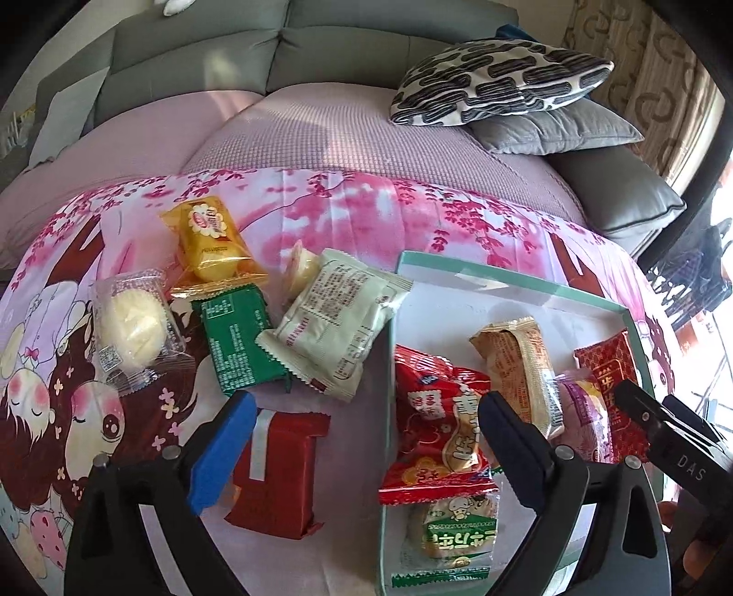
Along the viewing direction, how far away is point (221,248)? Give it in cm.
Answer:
Depth: 17.8 cm.
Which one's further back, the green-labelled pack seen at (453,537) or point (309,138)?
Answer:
My answer is point (309,138).
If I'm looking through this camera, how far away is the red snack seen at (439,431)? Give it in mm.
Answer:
The camera is 127 mm from the red snack seen at (439,431).
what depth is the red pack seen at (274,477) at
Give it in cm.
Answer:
I'd estimate 12.1 cm.
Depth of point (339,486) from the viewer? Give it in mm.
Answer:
Point (339,486) sits about 141 mm away.
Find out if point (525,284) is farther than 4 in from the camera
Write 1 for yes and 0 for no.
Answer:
1
